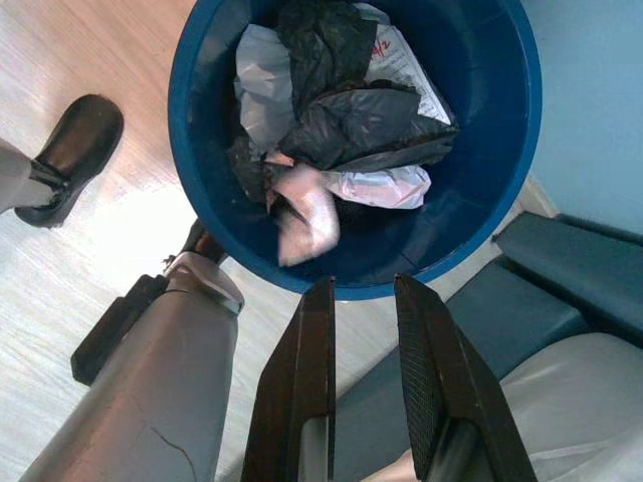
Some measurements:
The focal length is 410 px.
**Depth reading at the white wrapper at (407, 76)?**
The depth is 39.4 cm.

**Depth reading at the blue bin at (503, 131)?**
The depth is 36.4 cm.

**Depth reading at the point at (160, 443)?**
The depth is 15.3 cm.

**Depth reading at the point at (172, 142)?**
The depth is 28.5 cm.

